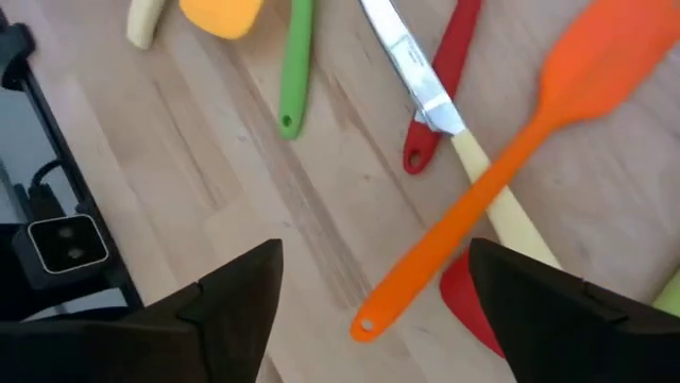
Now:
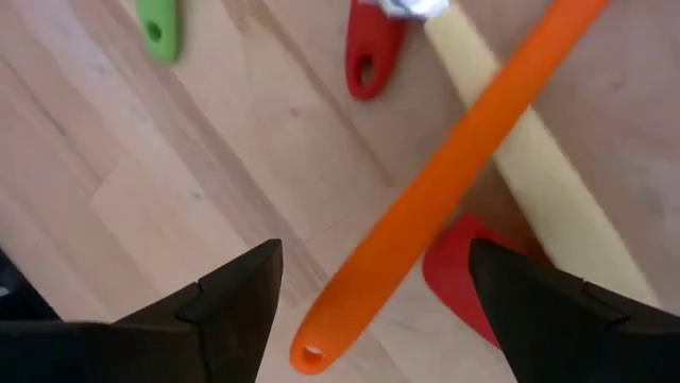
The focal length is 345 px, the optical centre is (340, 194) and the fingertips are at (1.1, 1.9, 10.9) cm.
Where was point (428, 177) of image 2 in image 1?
[449, 218]
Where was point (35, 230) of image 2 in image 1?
[152, 241]
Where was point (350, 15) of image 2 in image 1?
[409, 127]
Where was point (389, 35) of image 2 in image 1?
[430, 140]
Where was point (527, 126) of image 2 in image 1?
[506, 196]
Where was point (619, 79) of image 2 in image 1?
[560, 178]
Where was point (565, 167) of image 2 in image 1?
[527, 222]
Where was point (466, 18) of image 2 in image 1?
[474, 139]
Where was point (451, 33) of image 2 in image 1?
[465, 144]
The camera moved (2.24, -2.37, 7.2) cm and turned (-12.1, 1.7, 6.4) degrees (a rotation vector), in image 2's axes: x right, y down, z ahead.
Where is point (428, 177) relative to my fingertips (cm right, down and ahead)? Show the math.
Same point in image 1: (449, 218)
Lens distortion: small
Corrected for the turn = (449, 218) rotated by (12.1, -1.7, -6.4) degrees = (437, 133)
Disparity in y = 133 − 177 = -44 px
Pixels from centre = 133 − 194 = -61 px
Depth = (focal length × move down − pixels from centre × move ahead) ÷ disparity = (345 × (-2.37) − (-61) × 7.2) ÷ (-44) = (-817.65 − (-439.2)) ÷ (-44) = -378.45 ÷ (-44) = 8.6 cm
Right of the camera = (x − centre x) × depth ÷ focal length = (428 − 340) × 8.6 ÷ 345 = 2.2 cm
Down from the camera = (y − centre y) × depth ÷ focal length = (177 − 194) × 8.6 ÷ 345 = -0.4 cm
Offset = (right, down, depth) − fingertips = (2.2, -0.4, 8.6) − (1.1, 1.9, 10.9) = (1.1, -2.3, -2.3) cm
Between the fingers? no
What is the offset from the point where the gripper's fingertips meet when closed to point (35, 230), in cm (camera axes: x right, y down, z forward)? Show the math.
Same point in image 1: (152, 241)
Lens distortion: small
Corrected for the turn = (152, 241) rotated by (12.1, -1.7, -6.4) degrees = (143, 189)
Disparity in x = 143 − 35 = 108 px
Pixels from centre = 143 − 340 = -197 px
Depth = (focal length × move right − pixels from centre × move ahead) ÷ disparity = (345 × 2.24 − (-197) × 7.2) ÷ 108 = (772.8 − (-1418.4)) ÷ 108 = 2191.2 ÷ 108 = 20.3 cm
Right of the camera ≈ -18.2 cm
Down from the camera ≈ 2.1 cm
Offset = (right, down, depth) − fingertips = (-18.2, 2.1, 20.3) − (1.1, 1.9, 10.9) = (-19.3, 0.2, 9.4) cm
Between the fingers? no
